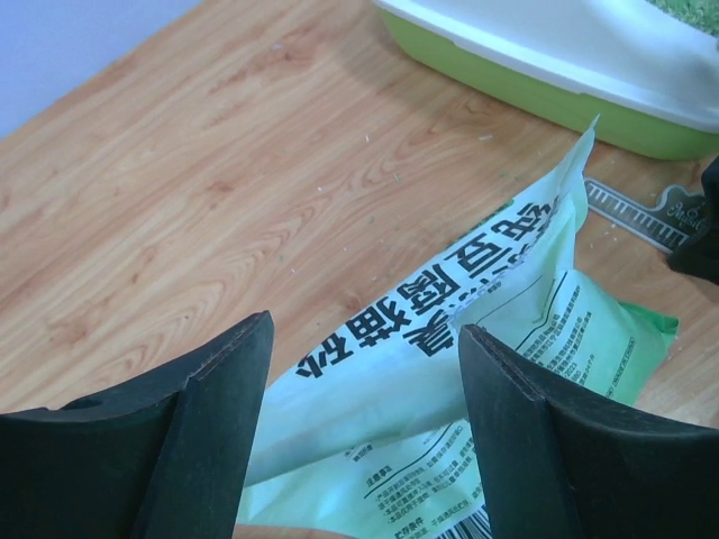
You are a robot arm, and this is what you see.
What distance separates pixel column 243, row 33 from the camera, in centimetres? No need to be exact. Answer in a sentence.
From where the picture was taken, pixel column 243, row 33 is about 48 centimetres away.
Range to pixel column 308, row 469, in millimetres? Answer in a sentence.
Measured from the camera, pixel column 308, row 469 is 241 millimetres away.
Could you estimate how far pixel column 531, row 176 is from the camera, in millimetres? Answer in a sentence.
The depth of pixel column 531, row 176 is 360 millimetres.
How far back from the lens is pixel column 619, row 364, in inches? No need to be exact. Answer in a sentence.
From where the picture was taken, pixel column 619, row 364 is about 10 inches away.
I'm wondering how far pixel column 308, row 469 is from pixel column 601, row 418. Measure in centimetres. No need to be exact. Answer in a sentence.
The straight-line distance between pixel column 601, row 418 and pixel column 308, row 469 is 20 centimetres.
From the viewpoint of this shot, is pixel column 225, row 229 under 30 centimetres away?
no
